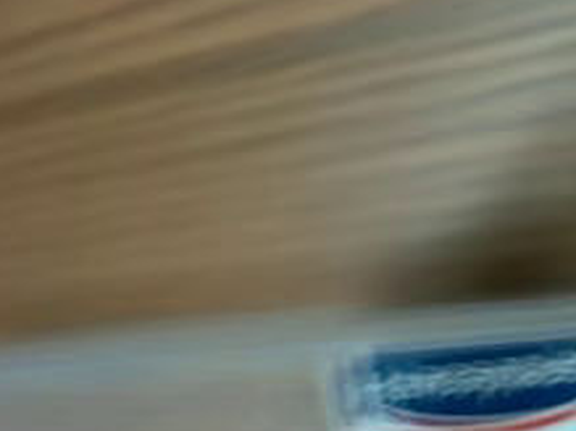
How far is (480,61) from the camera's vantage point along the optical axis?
26.1cm

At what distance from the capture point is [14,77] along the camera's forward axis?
311mm

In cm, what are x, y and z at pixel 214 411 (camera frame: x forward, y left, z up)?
(29.7, 2.4, -6.8)

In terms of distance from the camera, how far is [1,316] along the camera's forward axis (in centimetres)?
32.0

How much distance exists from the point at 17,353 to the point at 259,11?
15.0 centimetres

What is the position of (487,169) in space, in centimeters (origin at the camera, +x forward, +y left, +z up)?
(26.3, -6.3, 1.4)

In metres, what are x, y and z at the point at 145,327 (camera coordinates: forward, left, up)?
(0.303, 0.048, -0.039)

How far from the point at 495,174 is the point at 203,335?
0.370 ft

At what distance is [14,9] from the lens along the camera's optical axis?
0.309m

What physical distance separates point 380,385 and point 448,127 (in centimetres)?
8.3

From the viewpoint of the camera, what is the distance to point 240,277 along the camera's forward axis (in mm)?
291

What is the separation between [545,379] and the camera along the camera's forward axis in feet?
0.731

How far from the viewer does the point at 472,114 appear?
0.862 feet

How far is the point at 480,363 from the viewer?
0.755ft

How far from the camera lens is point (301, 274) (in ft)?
0.932

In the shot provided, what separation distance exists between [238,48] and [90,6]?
0.054 meters

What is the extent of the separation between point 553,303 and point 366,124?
3.22 inches
